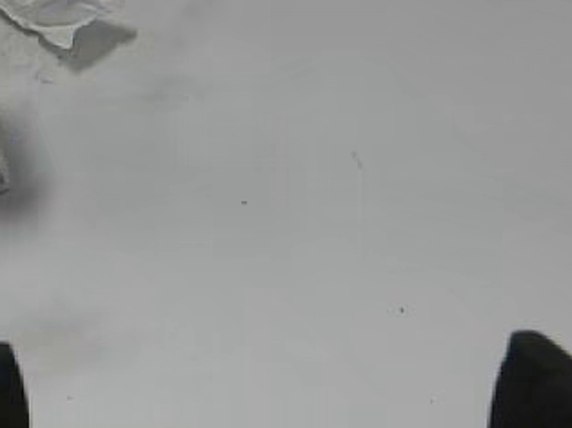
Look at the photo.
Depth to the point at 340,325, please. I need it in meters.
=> 0.386
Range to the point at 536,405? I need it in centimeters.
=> 10.4
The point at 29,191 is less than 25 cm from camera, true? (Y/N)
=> N.
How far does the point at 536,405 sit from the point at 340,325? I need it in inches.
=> 11.1
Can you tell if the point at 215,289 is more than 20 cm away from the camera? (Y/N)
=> Y.
